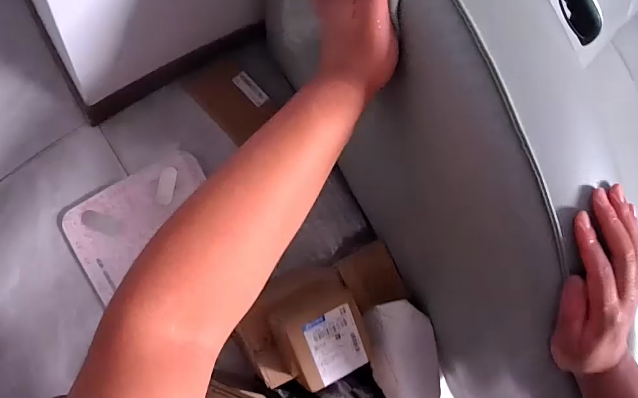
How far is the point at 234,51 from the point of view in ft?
2.54

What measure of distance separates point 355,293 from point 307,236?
16.1cm

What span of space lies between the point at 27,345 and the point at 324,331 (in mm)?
560

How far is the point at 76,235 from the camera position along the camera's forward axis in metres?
0.60

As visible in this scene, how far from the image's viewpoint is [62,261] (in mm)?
607

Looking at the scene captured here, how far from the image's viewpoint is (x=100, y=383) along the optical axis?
208 millimetres

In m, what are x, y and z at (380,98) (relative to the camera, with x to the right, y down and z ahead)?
(0.061, -0.097, 0.375)

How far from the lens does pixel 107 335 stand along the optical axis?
0.785 feet

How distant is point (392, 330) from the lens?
58.1 centimetres

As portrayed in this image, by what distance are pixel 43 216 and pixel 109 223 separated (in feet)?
0.43

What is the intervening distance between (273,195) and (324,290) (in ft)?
1.12

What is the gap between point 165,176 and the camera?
675 millimetres

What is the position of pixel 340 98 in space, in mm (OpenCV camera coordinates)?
(19, -81, 315)

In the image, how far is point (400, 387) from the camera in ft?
1.87

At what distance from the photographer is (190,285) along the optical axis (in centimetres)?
26.0

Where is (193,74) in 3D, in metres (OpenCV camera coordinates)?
(-0.245, -0.255, 0.749)

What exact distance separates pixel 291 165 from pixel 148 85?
1.723 feet
